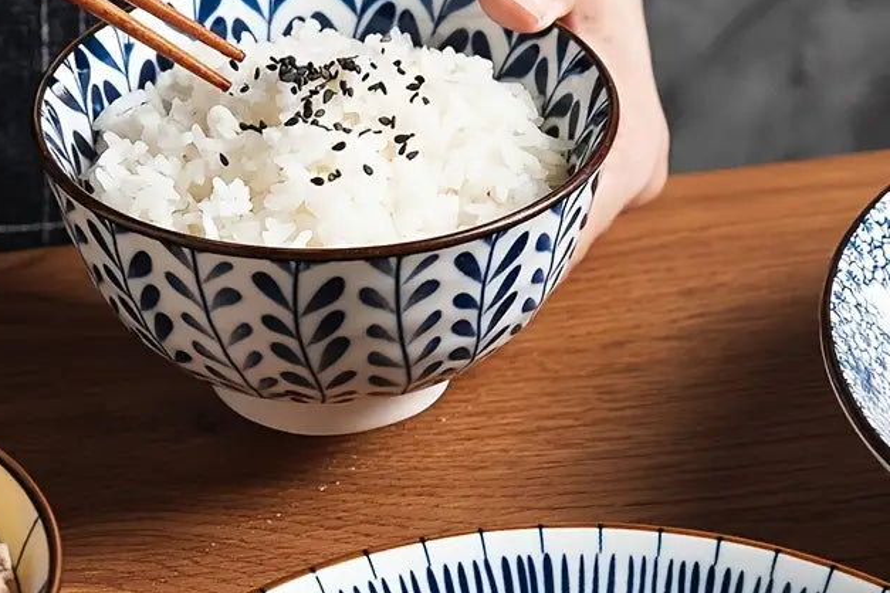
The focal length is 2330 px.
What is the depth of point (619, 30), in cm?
62.3
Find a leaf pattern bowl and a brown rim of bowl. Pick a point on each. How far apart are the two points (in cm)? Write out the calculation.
Leaf pattern bowl: at (328, 298), depth: about 45.7 cm
Brown rim of bowl: at (317, 251), depth: about 45.0 cm
Offset across the image: about 1.0 cm
Depth offset = 45.7 - 45.0 = 0.7 cm
Distance = sqrt(offset across the image^2 + depth offset^2) = sqrt(1.0^2 + 0.7^2) = 1.2 cm
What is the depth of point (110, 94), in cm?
53.1
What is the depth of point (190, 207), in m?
0.490
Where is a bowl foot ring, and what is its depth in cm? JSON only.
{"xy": [332, 412], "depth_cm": 50.0}
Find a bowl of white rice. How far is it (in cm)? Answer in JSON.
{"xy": [328, 187], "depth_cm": 47.8}
